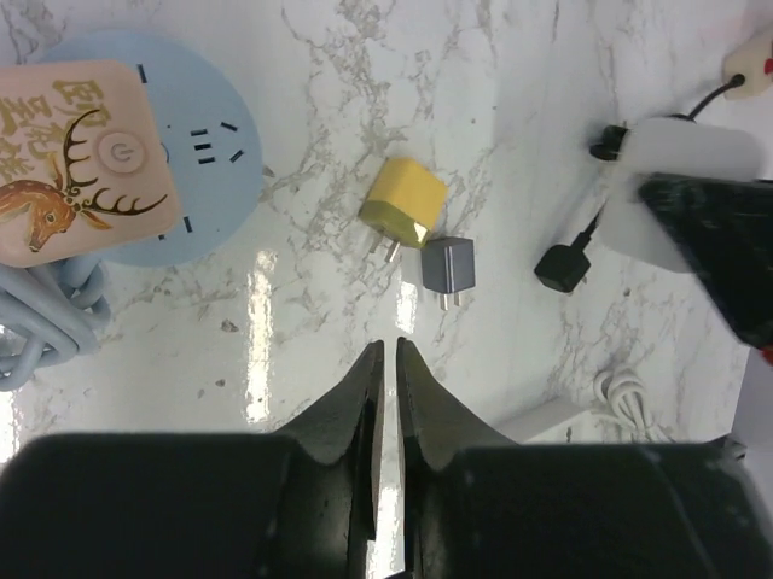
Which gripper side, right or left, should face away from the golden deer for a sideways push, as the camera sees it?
Right

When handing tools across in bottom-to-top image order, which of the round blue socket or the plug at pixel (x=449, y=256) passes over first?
The plug

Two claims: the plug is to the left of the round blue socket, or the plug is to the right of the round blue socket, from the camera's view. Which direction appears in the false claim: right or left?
Left

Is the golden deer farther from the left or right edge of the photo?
Right

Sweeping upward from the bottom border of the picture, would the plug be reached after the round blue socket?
No

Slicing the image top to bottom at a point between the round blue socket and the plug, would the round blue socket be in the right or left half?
Left

